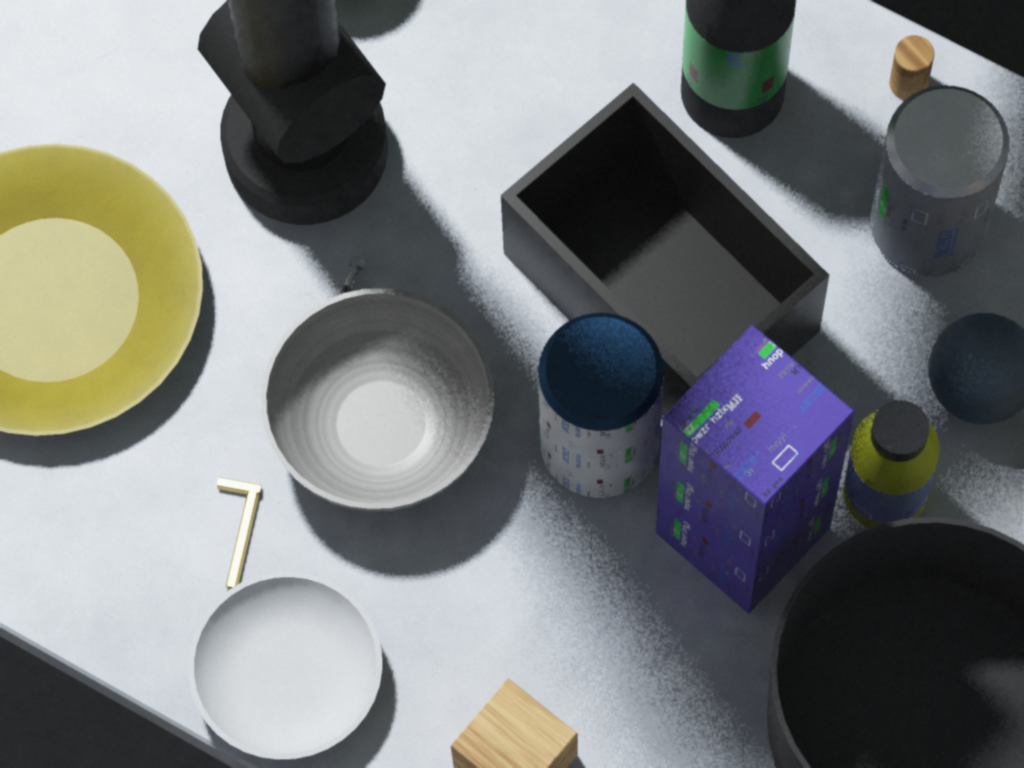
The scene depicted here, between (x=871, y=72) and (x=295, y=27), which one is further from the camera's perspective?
(x=871, y=72)

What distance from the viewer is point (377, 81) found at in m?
1.978

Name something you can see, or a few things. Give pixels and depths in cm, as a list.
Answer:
- box [751, 468]: 182.8 cm
- bowl [377, 399]: 204.5 cm

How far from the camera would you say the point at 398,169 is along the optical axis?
209.7 cm

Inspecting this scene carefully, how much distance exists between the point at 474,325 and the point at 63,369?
231 mm

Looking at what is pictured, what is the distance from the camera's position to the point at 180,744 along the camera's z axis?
285.7 cm

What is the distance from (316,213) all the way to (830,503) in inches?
13.33

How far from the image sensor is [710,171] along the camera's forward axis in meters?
1.999

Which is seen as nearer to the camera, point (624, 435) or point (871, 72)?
point (624, 435)

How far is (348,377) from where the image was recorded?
6.722 ft

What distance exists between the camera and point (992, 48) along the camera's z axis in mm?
2879

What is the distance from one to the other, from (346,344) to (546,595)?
180mm

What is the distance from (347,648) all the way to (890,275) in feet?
1.224

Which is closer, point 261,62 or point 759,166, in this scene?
point 261,62

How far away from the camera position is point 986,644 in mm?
1991

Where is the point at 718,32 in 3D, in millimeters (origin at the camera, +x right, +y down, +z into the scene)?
(111, -189, 1975)

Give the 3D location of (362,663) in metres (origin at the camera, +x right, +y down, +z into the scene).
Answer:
(-0.081, 0.151, 1.986)

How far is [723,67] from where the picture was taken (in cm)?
201.2
